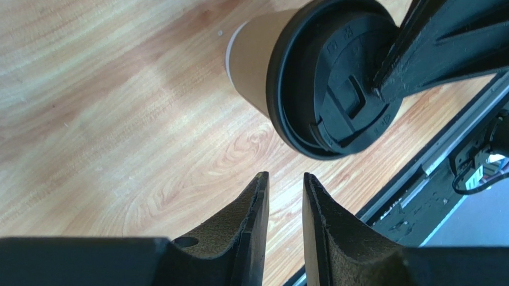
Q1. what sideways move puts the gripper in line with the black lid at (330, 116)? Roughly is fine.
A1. 2 cm right

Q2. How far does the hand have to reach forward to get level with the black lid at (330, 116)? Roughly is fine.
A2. 3 cm

